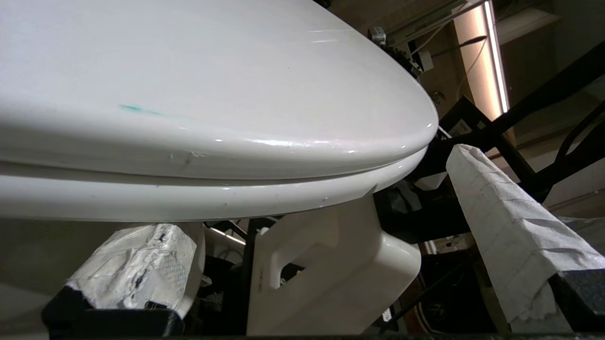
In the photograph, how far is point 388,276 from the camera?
0.30 m

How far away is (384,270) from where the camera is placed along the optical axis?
11.52 inches

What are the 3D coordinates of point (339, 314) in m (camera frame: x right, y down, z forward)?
(0.038, 0.160, 0.345)

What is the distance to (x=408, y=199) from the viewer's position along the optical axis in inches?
11.91

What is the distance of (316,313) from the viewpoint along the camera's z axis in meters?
0.35

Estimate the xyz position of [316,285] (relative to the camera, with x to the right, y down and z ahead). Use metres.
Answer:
(0.013, 0.126, 0.343)

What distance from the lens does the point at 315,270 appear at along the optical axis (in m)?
0.36

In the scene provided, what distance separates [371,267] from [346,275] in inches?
1.21

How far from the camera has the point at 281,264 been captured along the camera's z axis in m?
0.45

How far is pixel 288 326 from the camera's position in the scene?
1.211 ft

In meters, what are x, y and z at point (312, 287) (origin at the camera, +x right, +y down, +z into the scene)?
(0.007, 0.130, 0.349)

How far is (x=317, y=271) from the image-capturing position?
351 mm

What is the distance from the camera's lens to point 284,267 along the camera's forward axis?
0.45 m
